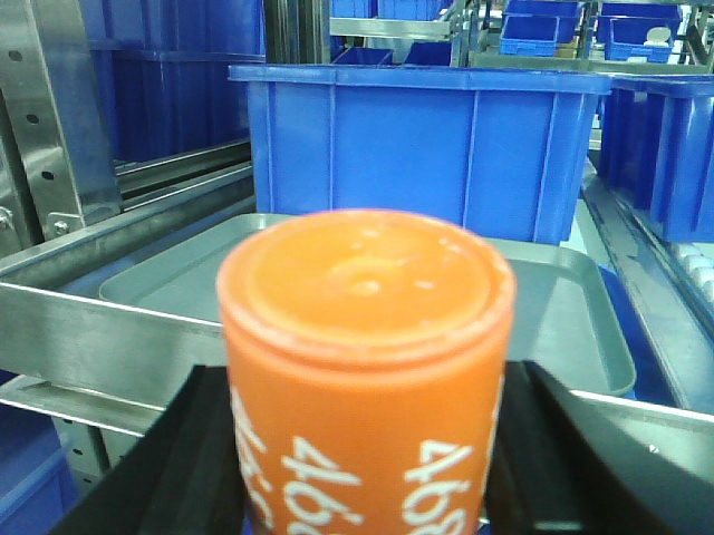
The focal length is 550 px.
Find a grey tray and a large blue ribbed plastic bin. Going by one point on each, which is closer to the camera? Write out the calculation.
Grey tray: pixel (566, 329), depth ≈ 39.8 cm
Large blue ribbed plastic bin: pixel (480, 149), depth ≈ 52.4 cm
Depths: 39.8 < 52.4
Closer to the camera: grey tray
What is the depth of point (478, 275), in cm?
8.6
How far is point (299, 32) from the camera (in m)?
1.010
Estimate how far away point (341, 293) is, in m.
0.081
